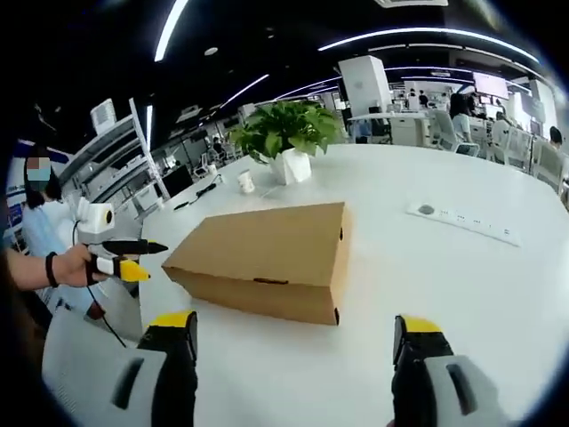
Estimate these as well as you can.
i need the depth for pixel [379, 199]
41.9 centimeters

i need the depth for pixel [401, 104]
326.1 centimeters

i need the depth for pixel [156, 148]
445.0 centimeters

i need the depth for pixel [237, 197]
70.8 centimeters

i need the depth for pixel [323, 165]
75.0 centimeters

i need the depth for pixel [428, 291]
19.8 centimeters

